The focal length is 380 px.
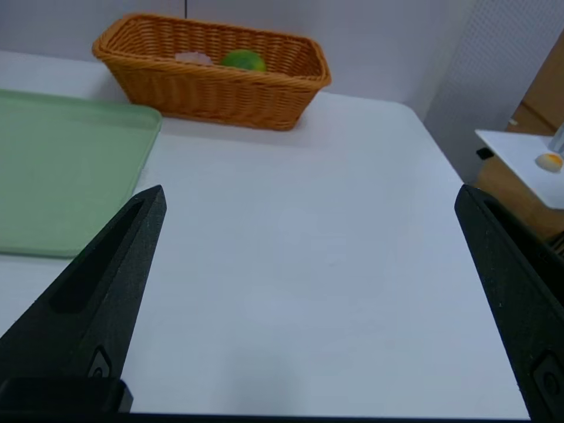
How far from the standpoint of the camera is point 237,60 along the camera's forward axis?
564mm

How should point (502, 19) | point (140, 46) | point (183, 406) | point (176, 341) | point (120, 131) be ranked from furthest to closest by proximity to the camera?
1. point (502, 19)
2. point (140, 46)
3. point (120, 131)
4. point (176, 341)
5. point (183, 406)

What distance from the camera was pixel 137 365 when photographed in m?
0.242

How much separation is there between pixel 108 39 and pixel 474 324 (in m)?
0.499

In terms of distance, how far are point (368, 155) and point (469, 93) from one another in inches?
32.03

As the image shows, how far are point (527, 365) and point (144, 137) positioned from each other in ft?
1.456

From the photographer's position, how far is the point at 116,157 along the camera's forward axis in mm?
409

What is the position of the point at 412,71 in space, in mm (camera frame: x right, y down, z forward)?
(230, -246, 678)

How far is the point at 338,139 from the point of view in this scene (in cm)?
55.0

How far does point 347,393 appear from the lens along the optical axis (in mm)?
252

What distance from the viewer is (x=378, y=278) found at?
0.341 metres

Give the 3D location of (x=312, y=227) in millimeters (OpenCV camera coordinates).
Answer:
(30, 16, 379)

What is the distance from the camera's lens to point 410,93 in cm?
70.6

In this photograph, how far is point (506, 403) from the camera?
0.871 ft

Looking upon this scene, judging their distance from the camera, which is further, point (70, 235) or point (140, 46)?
point (140, 46)

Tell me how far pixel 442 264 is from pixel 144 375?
0.922ft

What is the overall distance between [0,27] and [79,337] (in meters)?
0.706

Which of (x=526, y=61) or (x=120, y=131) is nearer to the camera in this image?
(x=120, y=131)

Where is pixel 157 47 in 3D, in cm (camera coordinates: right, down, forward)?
(-19.0, -25.0, 58.0)

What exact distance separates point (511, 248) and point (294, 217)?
295 millimetres

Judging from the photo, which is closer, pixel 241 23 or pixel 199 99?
pixel 199 99

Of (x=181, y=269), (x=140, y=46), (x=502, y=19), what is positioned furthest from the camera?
(x=502, y=19)

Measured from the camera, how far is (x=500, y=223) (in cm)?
10.7
